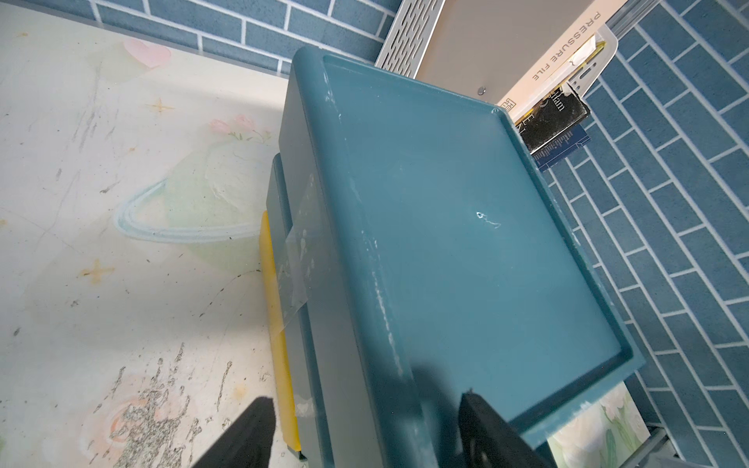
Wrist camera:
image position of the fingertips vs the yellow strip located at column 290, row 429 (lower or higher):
higher
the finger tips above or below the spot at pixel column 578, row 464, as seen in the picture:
above
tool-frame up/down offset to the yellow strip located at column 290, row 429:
12.5 centimeters down
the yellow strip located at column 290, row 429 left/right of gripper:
left
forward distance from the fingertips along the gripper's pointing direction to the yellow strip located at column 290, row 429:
6.3 centimeters
